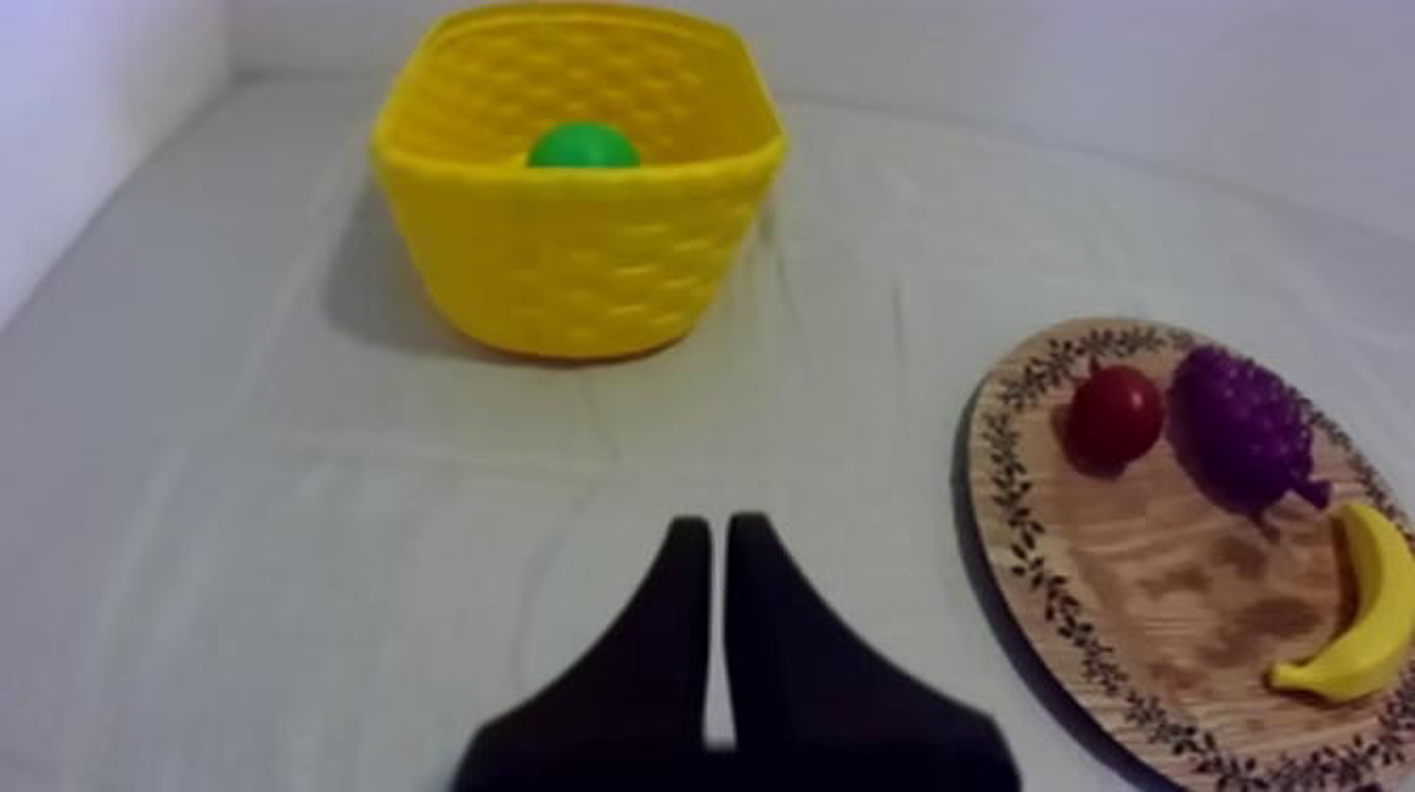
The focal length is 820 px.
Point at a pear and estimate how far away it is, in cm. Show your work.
Location: (584, 144)
Edge pixels: (535, 144), (632, 144)
Span in the image = 632 - 535 = 97 px
Physical span ~ 5.5 cm
Depth = focal length * physical span / span in the image = 820 * 5.5 / 97 = 46.5 cm
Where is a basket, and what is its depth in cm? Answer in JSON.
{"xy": [573, 234], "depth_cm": 33.3}
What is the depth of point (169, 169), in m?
0.524
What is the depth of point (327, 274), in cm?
44.1
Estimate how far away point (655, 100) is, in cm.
50.5
